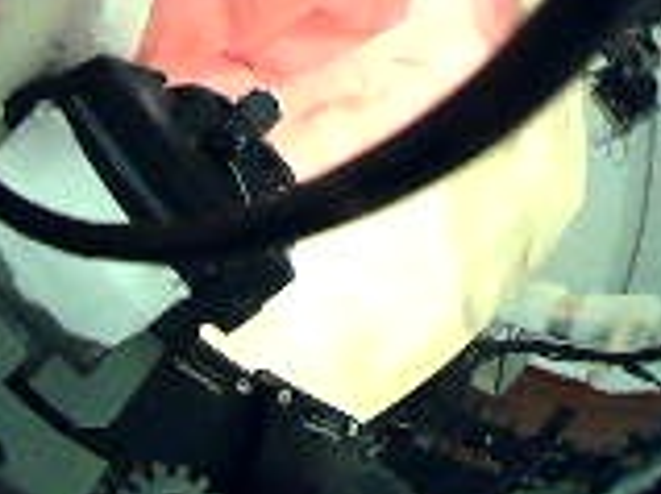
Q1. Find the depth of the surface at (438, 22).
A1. 257 millimeters

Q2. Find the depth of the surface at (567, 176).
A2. 603 millimeters

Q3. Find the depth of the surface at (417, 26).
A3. 243 millimeters

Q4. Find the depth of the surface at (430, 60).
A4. 265 millimeters

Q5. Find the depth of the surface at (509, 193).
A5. 441 millimeters

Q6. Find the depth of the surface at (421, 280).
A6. 376 millimeters

